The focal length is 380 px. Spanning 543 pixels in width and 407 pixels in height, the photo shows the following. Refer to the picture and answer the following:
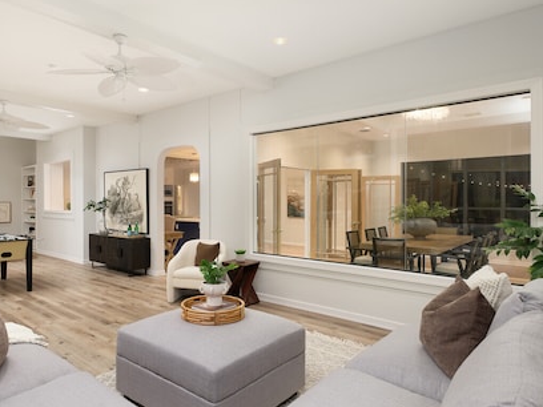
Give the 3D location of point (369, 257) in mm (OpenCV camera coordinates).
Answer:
(1053, 600, 4476)

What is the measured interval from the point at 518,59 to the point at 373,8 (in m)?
1.33

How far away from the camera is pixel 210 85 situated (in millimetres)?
5115

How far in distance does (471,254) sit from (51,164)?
28.0ft

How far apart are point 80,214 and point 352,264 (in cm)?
568

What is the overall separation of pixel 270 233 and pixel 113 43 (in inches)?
120

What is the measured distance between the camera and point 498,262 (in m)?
3.90

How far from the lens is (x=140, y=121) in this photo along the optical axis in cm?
667

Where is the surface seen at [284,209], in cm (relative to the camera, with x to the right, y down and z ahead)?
(14, 8, 526)

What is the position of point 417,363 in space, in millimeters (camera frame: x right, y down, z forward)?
(727, 824, 2099)

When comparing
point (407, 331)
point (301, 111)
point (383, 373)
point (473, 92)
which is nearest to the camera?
point (383, 373)

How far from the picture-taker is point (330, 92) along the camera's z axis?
179 inches

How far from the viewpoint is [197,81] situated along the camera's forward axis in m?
4.92

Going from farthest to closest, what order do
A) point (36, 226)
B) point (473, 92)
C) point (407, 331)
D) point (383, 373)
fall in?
point (36, 226) > point (473, 92) > point (407, 331) > point (383, 373)

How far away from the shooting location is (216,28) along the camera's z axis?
3.50 metres

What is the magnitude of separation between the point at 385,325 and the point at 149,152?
459 cm

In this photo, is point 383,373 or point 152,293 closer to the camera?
point 383,373

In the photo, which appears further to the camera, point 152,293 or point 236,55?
point 152,293

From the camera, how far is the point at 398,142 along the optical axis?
432 cm

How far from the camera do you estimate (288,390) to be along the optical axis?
8.13ft

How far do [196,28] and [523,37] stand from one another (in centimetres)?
281

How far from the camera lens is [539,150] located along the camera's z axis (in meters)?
3.52

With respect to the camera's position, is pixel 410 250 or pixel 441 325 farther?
pixel 410 250
